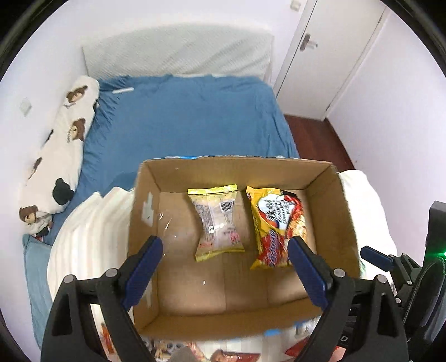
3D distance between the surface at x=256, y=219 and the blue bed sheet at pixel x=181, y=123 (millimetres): 749
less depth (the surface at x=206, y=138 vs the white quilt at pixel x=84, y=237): white quilt at pixel x=84, y=237
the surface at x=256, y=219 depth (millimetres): 292
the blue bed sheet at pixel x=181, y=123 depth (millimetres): 850
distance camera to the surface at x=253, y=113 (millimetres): 970
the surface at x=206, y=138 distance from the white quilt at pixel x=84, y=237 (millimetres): 712
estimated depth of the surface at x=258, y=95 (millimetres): 1064
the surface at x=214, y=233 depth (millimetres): 262
